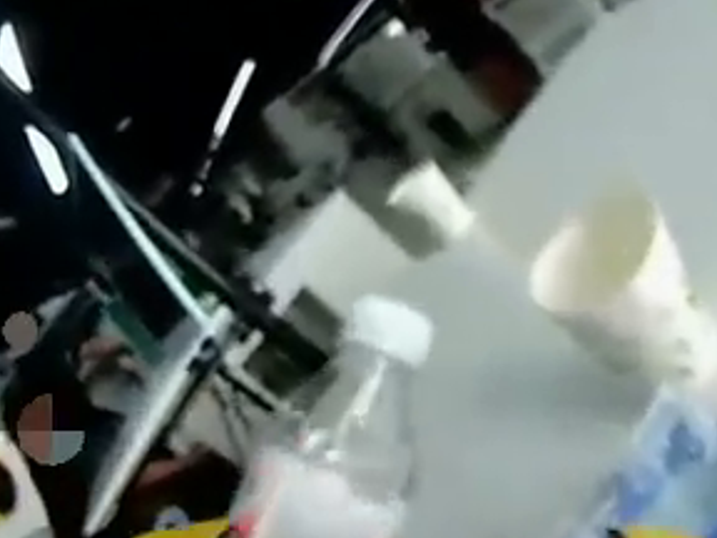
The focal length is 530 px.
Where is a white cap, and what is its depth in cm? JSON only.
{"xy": [392, 327], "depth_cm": 17.8}
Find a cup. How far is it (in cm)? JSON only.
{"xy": [601, 242], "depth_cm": 23.1}
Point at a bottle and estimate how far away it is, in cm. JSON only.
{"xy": [319, 509], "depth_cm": 15.0}
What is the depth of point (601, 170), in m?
0.449
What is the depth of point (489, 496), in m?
0.275
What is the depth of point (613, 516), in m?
0.185
